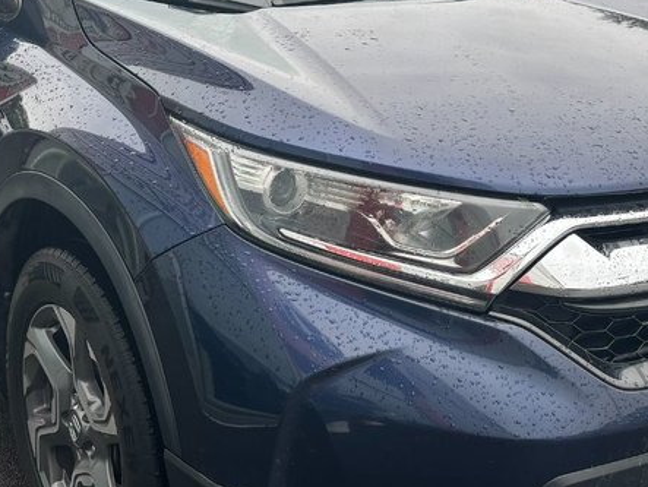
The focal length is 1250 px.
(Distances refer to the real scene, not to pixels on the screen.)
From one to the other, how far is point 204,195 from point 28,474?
1125 millimetres

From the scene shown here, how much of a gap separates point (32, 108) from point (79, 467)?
2.69ft

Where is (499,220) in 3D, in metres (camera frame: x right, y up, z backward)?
(0.31, 0.04, -2.23)

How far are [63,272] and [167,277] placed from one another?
448 mm

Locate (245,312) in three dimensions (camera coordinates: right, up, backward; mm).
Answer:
(-141, -122, -2222)

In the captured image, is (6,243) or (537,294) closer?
(537,294)

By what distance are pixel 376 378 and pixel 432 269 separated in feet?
0.72

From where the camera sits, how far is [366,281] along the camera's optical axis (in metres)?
2.21

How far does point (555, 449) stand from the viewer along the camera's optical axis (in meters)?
2.16

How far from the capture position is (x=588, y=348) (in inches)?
88.9

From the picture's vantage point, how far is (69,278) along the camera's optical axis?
2.68m

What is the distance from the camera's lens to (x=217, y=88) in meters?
2.47

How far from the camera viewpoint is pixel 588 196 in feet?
7.40

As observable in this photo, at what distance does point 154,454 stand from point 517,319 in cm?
78

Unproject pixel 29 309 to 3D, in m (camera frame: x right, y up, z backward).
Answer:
(-0.69, -0.15, -2.90)

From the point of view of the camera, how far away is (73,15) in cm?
284

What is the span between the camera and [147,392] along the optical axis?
2.50 m

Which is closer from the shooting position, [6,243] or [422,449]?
[422,449]

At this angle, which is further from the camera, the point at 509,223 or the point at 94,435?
the point at 94,435

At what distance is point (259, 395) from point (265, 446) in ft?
0.31

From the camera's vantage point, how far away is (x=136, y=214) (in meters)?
2.44
